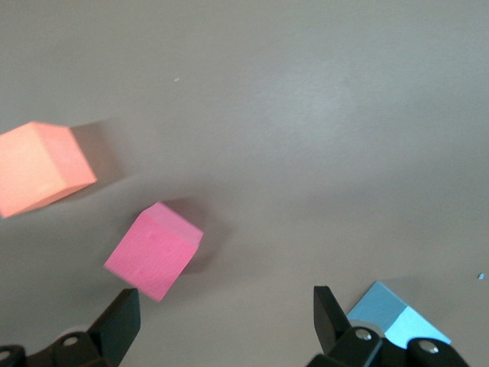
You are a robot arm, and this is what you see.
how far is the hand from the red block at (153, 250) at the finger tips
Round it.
5 in.
